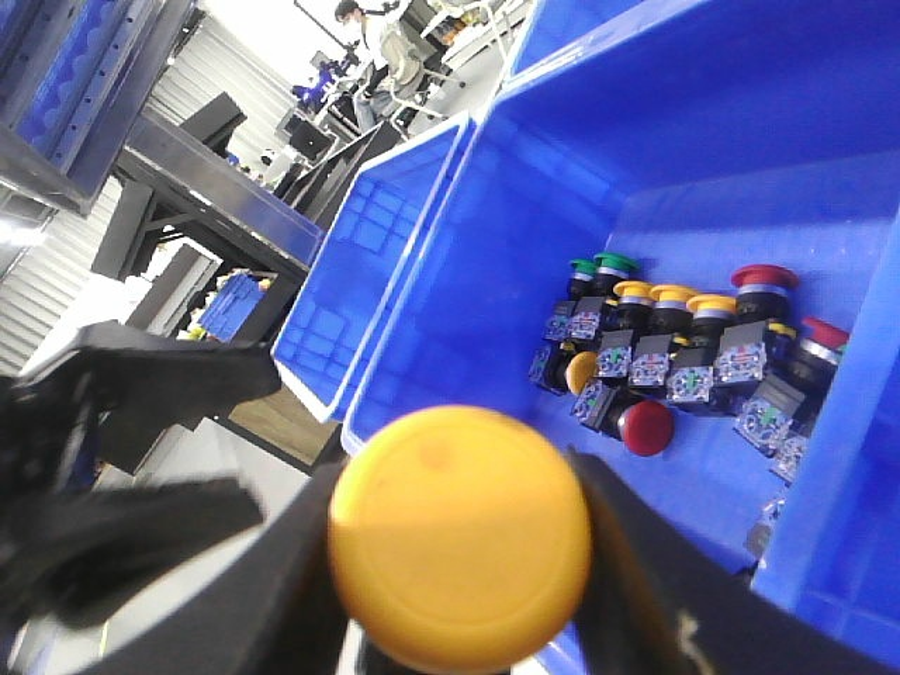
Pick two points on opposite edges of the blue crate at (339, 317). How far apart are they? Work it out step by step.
Actual span ≈ 31.8 cm
Edge pixels: (301, 398), (422, 135)
Span in pixels = sqrt((422 - 301)^2 + (398 - 135)^2) = 289 px
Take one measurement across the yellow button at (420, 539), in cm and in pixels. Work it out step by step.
Actual span ≈ 3.5 cm
Edge pixels: (329, 539), (589, 539)
Span in pixels = 589 - 329 = 260 px
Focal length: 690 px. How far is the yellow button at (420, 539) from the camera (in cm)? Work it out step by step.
Depth = focal length * actual span / span in pixels = 690 * 3.5 / 260 = 9.3 cm
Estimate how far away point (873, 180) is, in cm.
42.2
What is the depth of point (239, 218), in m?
1.02
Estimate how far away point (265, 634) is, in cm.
6.8
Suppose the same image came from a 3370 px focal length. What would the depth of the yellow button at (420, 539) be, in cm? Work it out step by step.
Depth = focal length * actual span / span in pixels = 3370 * 3.5 / 260 = 45.4 cm
